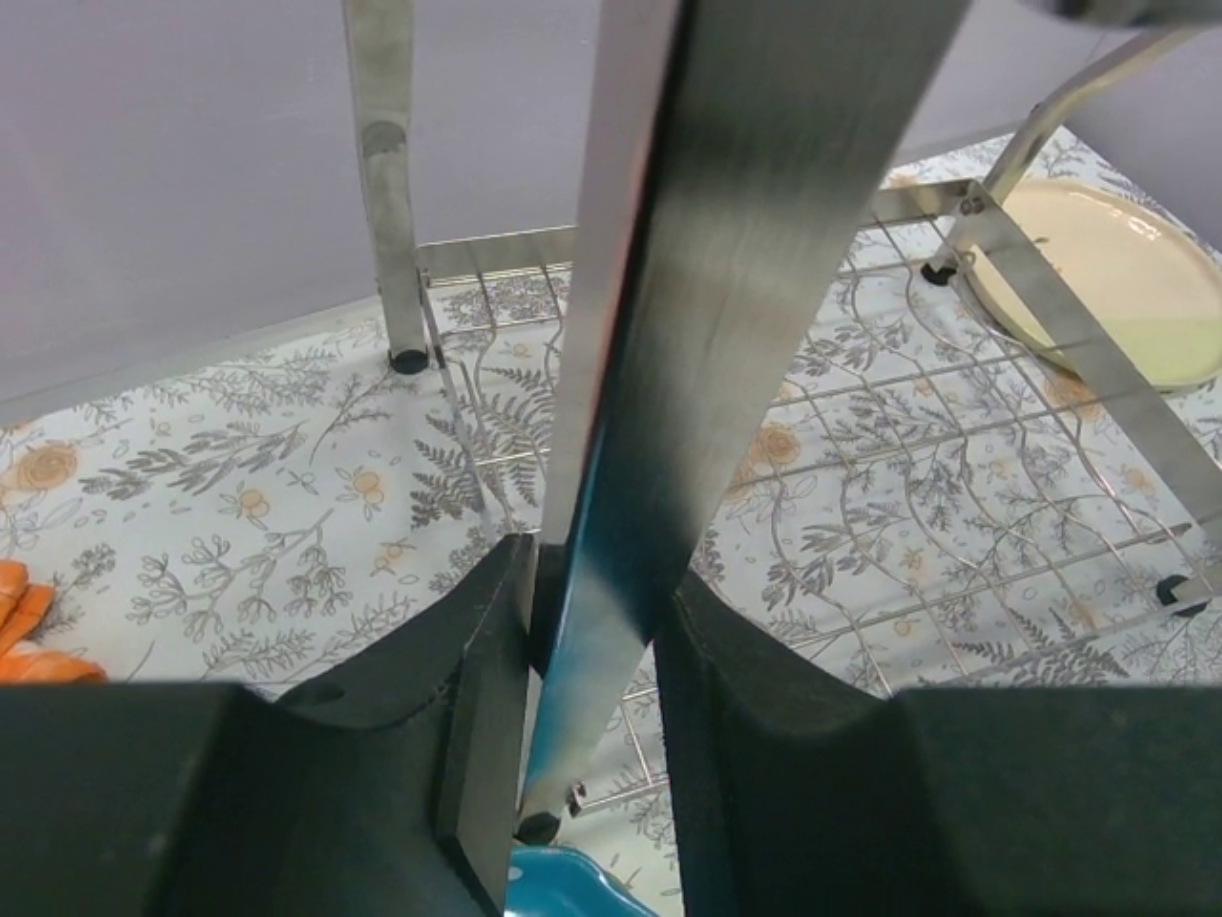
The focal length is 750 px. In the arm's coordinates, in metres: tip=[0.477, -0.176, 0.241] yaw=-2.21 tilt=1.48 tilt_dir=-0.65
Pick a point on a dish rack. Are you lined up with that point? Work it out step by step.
Dish rack: at (919, 428)
Going straight down, the gripper lands at: (524, 787)
Gap right in the picture: about 0.232 m
Gap up in the picture: about 0.213 m
Picture right, in the arm's axes = (cos(yaw), sin(yaw)) = (cos(-2.21), sin(-2.21)) = (-0.597, -0.803)
Picture up, in the arm's axes = (-sin(yaw), cos(yaw)) = (0.803, -0.597)
Move = gap right * picture right + gap up * picture up = 0.232 * (-0.597, -0.803) + 0.213 * (0.803, -0.597) = (0.033, -0.313) m
Goal = tip + move = (0.477, -0.176) + (0.033, -0.313) = (0.510, -0.489) m
Length of the move = sqrt(0.033^2 + (-0.313)^2) = 0.315 m
Lined up (within 0.02 m)? 0.315 >= 0.02, so no
